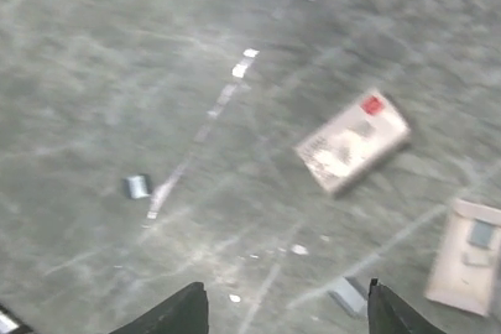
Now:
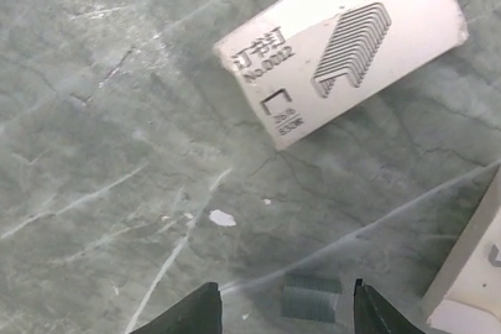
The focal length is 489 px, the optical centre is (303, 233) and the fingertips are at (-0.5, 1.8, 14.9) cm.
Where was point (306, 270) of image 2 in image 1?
[350, 280]
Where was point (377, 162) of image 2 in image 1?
[383, 208]
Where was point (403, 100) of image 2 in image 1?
[392, 174]
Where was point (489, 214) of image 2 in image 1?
[453, 231]
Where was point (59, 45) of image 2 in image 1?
[222, 165]
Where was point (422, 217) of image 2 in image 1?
[416, 238]
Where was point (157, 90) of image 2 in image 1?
[267, 182]
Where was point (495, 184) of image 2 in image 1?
[453, 214]
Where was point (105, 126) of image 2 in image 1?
[240, 202]
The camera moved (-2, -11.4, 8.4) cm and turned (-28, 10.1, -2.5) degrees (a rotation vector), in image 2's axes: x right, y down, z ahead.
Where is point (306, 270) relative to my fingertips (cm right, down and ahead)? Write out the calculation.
Match in image 1: (350, 280)
Lens distortion: small
Without the rotation = (350, 280) rotated by (28, -10.1, 2.5) degrees = (265, 30)
Disparity in y = 30 − 270 = -240 px
Pixels from centre = 30 − 233 = -203 px
Depth = (focal length × move down − pixels from centre × move ahead) ÷ disparity = (489 × (-11.4) − (-203) × 8.4) ÷ (-240) = (-5574.6 − (-1705.2)) ÷ (-240) = -3869.4 ÷ (-240) = 16.1 cm
Right of the camera = (x − centre x) × depth ÷ focal length = (306 − 303) × 16.1 ÷ 489 = 0.1 cm
Down from the camera = (y − centre y) × depth ÷ focal length = (270 − 233) × 16.1 ÷ 489 = 1.2 cm
From the fingertips = (right, down, depth) − fingertips = (0.1, 1.2, 16.1) − (-0.5, 1.8, 14.9) = (0.6, -0.6, 1.2) cm
If I closed now, would that point be between the fingertips? maybe
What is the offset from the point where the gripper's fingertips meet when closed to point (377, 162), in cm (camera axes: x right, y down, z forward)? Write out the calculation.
Match in image 1: (383, 208)
Lens distortion: small
Without the rotation = (383, 208) rotated by (28, -10.1, 2.5) degrees = (307, -56)
Disparity in y = -56 − 162 = -218 px
Pixels from centre = -56 − 233 = -289 px
Depth = (focal length × move down − pixels from centre × move ahead) ÷ disparity = (489 × (-11.4) − (-289) × 8.4) ÷ (-218) = (-5574.6 − (-2427.6)) ÷ (-218) = -3147 ÷ (-218) = 14.4 cm
Right of the camera = (x − centre x) × depth ÷ focal length = (377 − 303) × 14.4 ÷ 489 = 2.2 cm
Down from the camera = (y − centre y) × depth ÷ focal length = (162 − 233) × 14.4 ÷ 489 = -2.1 cm
From the fingertips = (right, down, depth) − fingertips = (2.2, -2.1, 14.4) − (-0.5, 1.8, 14.9) = (2.7, -3.9, -0.5) cm
If I closed now, would that point be between the fingertips? no
